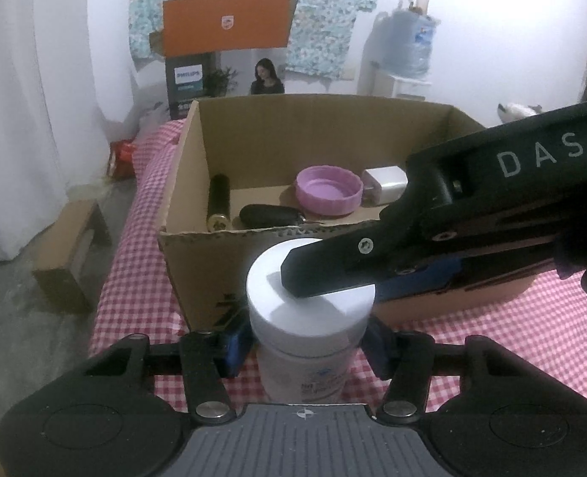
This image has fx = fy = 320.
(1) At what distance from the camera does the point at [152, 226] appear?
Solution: 29.6 cm
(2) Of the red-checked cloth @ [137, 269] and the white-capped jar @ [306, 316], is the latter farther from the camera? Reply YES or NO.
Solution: NO
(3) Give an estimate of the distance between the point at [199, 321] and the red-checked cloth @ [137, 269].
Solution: 12.3 cm
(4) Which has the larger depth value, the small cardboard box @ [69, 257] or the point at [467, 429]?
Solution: The small cardboard box @ [69, 257]
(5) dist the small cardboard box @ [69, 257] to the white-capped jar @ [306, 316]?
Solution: 78.6 cm
